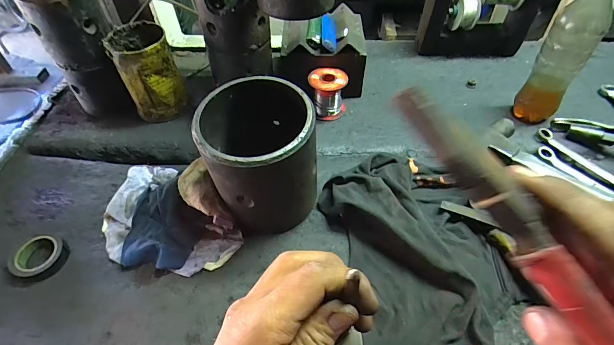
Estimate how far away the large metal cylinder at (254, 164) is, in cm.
35.6
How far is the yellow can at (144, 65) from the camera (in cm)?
47.6
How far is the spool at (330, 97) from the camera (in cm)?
48.6
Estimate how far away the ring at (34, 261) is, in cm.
36.0
